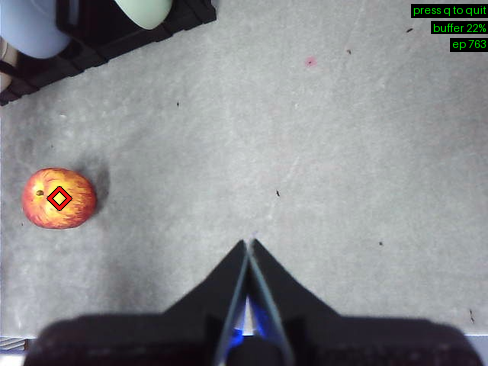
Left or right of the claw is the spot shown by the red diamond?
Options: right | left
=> left
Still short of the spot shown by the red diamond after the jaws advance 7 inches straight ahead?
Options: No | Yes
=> Yes
